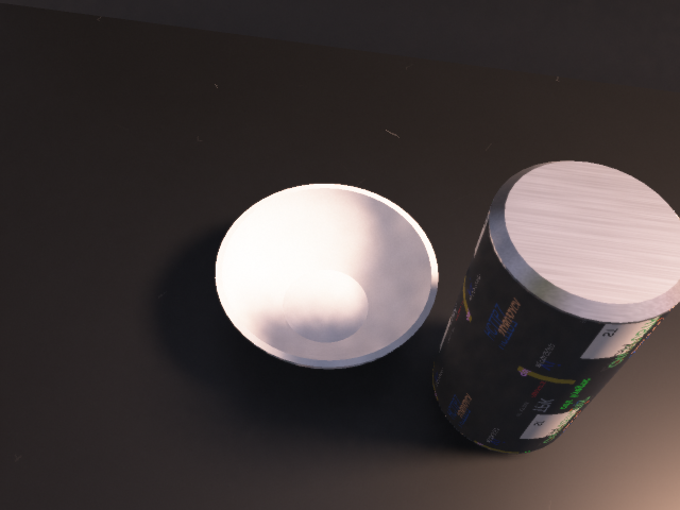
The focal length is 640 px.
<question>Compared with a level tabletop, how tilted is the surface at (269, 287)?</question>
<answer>44°</answer>
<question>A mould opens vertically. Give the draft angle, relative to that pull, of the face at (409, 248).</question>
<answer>31°</answer>
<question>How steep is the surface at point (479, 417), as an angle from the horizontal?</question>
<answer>90°</answer>
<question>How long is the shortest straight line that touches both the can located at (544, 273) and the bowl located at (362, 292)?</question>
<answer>0.9 cm</answer>
